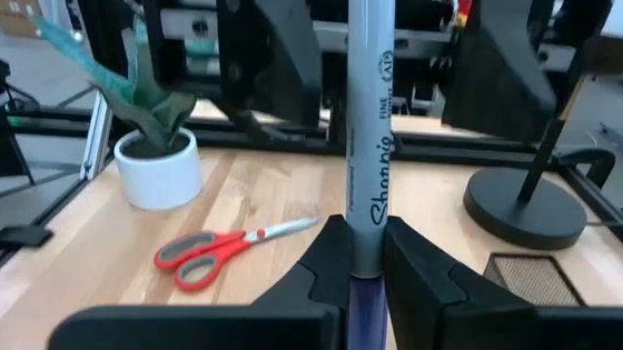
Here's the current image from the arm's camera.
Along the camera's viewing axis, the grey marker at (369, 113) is 0.085 metres out.
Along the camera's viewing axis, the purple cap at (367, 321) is 0.097 metres out.
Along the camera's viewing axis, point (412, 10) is 0.153 metres out.
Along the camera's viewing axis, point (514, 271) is 0.277 metres out.
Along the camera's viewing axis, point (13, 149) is 1.760 metres out.
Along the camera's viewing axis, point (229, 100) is 0.154 metres out.
